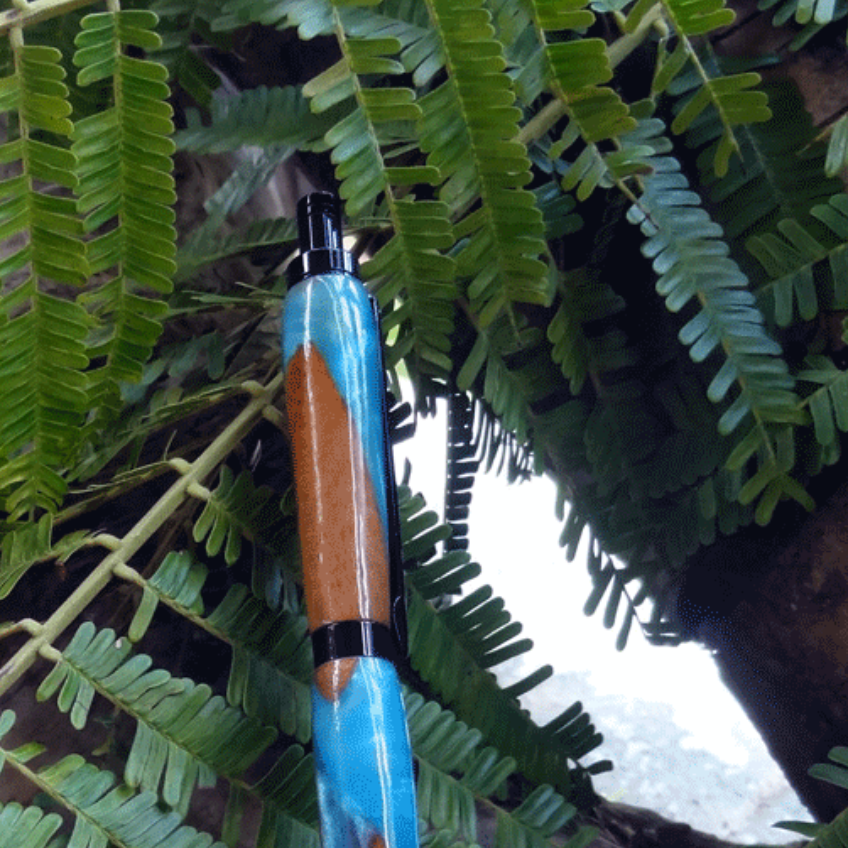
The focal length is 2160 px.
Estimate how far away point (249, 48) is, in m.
0.345
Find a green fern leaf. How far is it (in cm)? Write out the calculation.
Pixel: (34, 282)
Edge pixels: (31, 46), (41, 509)
Span in pixels = √((41 − 31)² + (509 − 46)²) = 463 px
Actual span ≈ 5.6 cm
Depth = focal length × actual span ÷ span in pixels = 2160 × 5.6 ÷ 463 = 26.1 cm
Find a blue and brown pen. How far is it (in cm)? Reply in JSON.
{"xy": [367, 761], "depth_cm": 25.0}
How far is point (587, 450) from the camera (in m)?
0.296
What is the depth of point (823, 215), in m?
0.272
